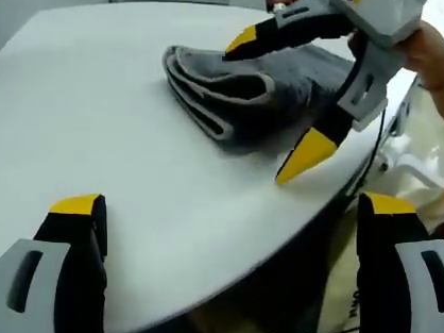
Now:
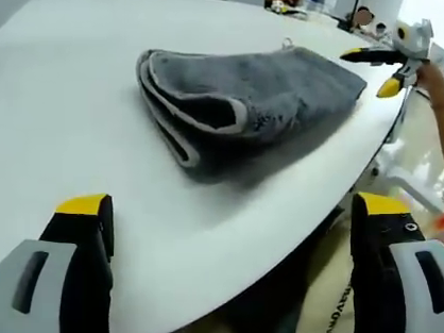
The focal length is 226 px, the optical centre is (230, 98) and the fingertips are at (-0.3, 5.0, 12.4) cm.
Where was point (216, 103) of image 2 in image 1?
[246, 79]
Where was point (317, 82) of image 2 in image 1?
[324, 71]
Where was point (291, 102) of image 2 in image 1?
[307, 82]
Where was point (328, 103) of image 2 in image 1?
[337, 87]
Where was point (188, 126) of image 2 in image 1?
[220, 102]
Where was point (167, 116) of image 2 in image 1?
[196, 99]
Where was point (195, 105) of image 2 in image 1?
[226, 84]
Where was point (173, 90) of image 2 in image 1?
[202, 76]
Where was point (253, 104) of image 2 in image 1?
[277, 79]
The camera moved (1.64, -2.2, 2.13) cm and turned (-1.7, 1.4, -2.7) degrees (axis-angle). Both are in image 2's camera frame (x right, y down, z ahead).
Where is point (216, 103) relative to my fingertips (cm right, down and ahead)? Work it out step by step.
Match in image 1: (246, 79)
Lens distortion: small
Corrected for the turn = (246, 79) rotated by (1.7, -1.4, 2.7) degrees = (242, 73)
Disparity in y = 73 − 103 = -30 px
Pixels from centre = 73 − 98 = -25 px
Depth = (focal length × move down − pixels from centre × move ahead) ÷ disparity = (226 × (-2.2) − (-25) × 2.13) ÷ (-30) = (-497.2 − (-53.25)) ÷ (-30) = -443.95 ÷ (-30) = 14.8 cm
Right of the camera = (x − centre x) × depth ÷ focal length = (216 − 230) × 14.8 ÷ 226 = -0.9 cm
Down from the camera = (y − centre y) × depth ÷ focal length = (103 − 98) × 14.8 ÷ 226 = 0.3 cm
Offset = (right, down, depth) − fingertips = (-0.9, 0.3, 14.8) − (-0.3, 5.0, 12.4) = (-0.6, -4.7, 2.4) cm
Would the fingertips close on that exact spot? no
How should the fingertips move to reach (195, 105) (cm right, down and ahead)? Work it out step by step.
Match in image 1: (226, 84)
Lens distortion: small
Corrected for the turn = (226, 84) rotated by (1.7, -1.4, 2.7) degrees = (221, 77)
Disparity in y = 77 − 105 = -28 px
Pixels from centre = 77 − 98 = -21 px
Depth = (focal length × move down − pixels from centre × move ahead) ÷ disparity = (226 × (-2.2) − (-21) × 2.13) ÷ (-28) = (-497.2 − (-44.73)) ÷ (-28) = -452.47 ÷ (-28) = 16.2 cm
Right of the camera = (x − centre x) × depth ÷ focal length = (195 − 230) × 16.2 ÷ 226 = -2.5 cm
Down from the camera = (y − centre y) × depth ÷ focal length = (105 − 98) × 16.2 ÷ 226 = 0.5 cm
Offset = (right, down, depth) − fingertips = (-2.5, 0.5, 16.2) − (-0.3, 5.0, 12.4) = (-2.2, -4.5, 3.8) cm
Would the fingertips close on that exact spot? no
